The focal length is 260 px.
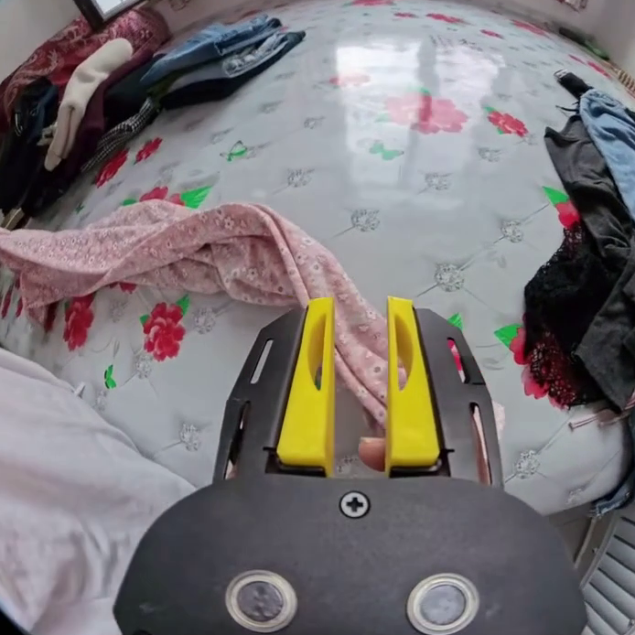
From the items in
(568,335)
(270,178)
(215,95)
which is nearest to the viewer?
(568,335)

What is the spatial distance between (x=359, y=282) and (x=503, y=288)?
0.17 m

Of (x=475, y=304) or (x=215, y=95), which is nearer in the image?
(x=475, y=304)

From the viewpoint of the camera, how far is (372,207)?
295mm

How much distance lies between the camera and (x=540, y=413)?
203 millimetres

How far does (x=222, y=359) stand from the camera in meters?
0.29

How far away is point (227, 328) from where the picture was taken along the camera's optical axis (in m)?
0.29

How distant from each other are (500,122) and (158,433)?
0.72m

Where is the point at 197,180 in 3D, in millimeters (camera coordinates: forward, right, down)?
(372, -207, -225)

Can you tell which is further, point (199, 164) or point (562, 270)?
point (199, 164)

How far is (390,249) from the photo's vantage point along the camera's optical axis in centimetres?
27.9

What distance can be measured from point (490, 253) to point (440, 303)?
9.5 cm

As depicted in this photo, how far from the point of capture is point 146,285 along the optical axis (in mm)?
339

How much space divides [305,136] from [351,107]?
0.11m

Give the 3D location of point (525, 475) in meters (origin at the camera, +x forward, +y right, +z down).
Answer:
(0.188, 0.217, 0.174)

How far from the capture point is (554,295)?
20.6 centimetres

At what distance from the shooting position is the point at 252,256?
0.26m

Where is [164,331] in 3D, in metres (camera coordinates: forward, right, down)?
(0.313, -0.206, 0.020)

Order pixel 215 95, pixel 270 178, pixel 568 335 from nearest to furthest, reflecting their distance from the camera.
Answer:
1. pixel 568 335
2. pixel 270 178
3. pixel 215 95

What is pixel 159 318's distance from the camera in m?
0.32

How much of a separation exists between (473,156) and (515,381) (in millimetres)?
319

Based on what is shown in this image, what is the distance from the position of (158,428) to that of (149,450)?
0.04m
